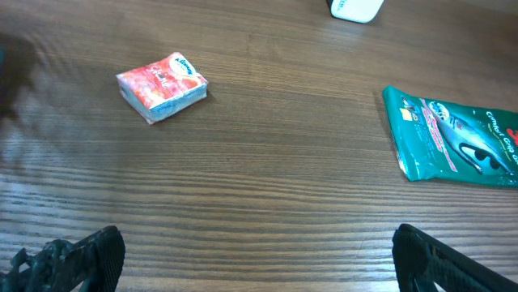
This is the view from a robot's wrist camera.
**Question:** Quick check: fingertips to the packet at (x=456, y=139), along the approach axis, how far?
**Answer:** 24.9 cm.

**Question:** how far sideways is the packet at (x=456, y=139) from the tool tip
**Answer:** 26.5 cm right.

